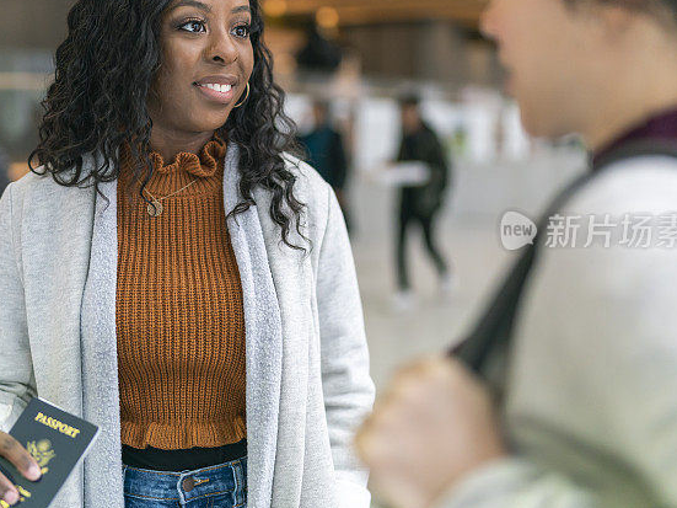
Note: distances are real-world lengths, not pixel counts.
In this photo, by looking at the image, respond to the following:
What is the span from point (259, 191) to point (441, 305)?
619 cm

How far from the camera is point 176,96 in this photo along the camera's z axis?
54.8 inches

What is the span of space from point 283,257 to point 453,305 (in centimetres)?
626

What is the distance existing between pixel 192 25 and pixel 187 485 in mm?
777

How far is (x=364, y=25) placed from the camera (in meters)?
17.2

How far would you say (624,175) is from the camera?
541mm

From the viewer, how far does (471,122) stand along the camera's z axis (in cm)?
1488

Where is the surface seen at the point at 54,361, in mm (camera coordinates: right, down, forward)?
(-454, 171, 1276)

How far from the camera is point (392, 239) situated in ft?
38.2

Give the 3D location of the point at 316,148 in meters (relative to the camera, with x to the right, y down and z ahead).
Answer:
(-0.21, -1.00, 7.63)

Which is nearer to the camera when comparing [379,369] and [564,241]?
[564,241]

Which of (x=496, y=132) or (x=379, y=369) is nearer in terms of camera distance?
(x=379, y=369)

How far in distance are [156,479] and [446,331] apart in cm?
525

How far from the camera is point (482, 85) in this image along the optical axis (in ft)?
64.1

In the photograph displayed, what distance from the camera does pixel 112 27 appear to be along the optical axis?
1.36m

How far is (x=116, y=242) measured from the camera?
1349 millimetres

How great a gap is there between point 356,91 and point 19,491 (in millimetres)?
10906

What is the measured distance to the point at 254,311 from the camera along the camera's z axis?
4.43 feet

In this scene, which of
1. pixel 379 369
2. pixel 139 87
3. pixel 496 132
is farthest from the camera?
pixel 496 132

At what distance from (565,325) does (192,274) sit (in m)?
0.95

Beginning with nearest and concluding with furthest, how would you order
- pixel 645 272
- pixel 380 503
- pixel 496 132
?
pixel 645 272
pixel 380 503
pixel 496 132

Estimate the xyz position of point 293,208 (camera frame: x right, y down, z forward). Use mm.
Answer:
(-81, -81, 1443)

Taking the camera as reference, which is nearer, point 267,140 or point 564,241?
point 564,241
